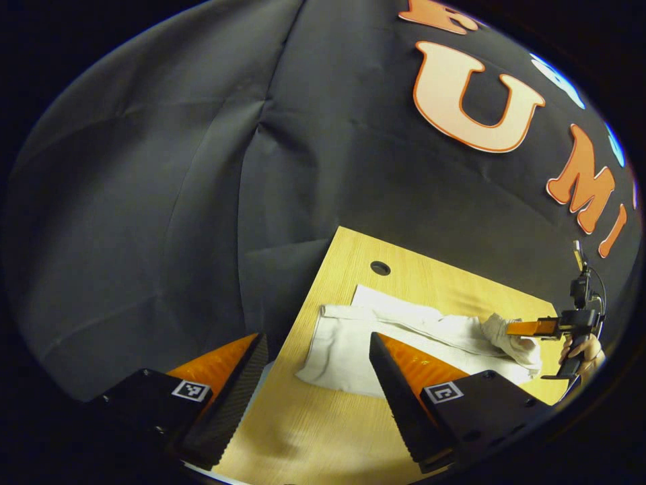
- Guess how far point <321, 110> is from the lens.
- 35.8 cm from the camera.
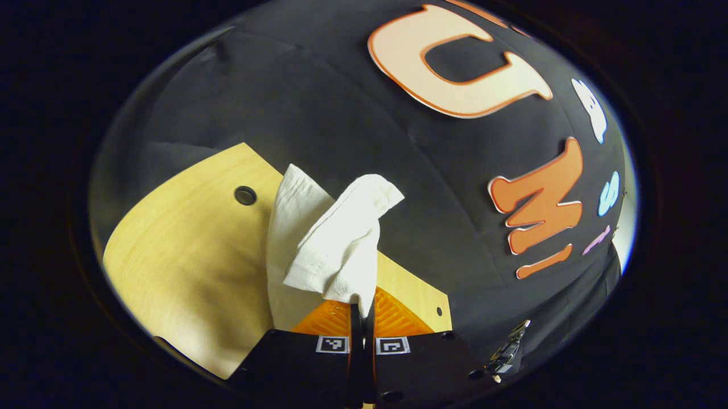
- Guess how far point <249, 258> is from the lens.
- 29.7 cm from the camera.
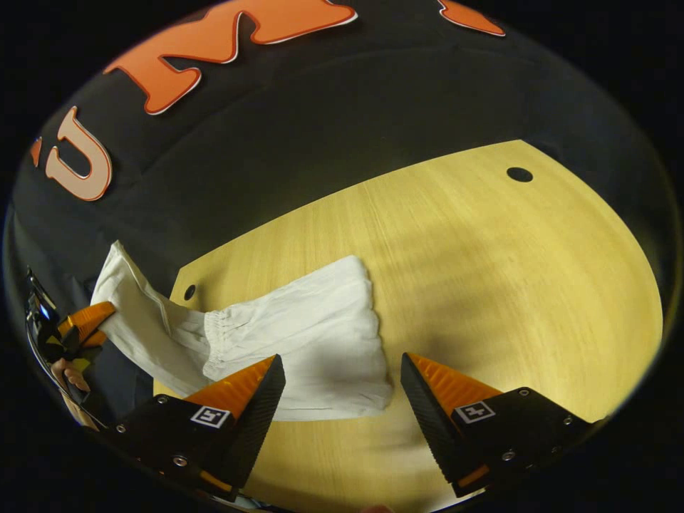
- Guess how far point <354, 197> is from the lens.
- 50.7 cm from the camera.
